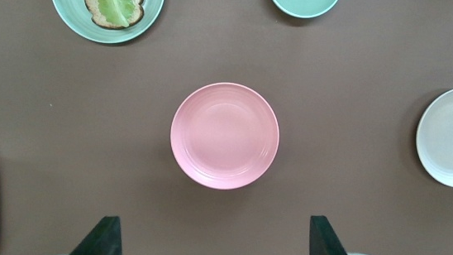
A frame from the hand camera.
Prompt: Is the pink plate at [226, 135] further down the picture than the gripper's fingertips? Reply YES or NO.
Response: NO

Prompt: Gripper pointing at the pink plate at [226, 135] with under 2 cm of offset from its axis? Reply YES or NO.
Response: NO

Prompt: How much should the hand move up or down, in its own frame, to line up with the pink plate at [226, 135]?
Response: down 3.9 cm

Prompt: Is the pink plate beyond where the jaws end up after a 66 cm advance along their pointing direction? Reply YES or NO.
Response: NO

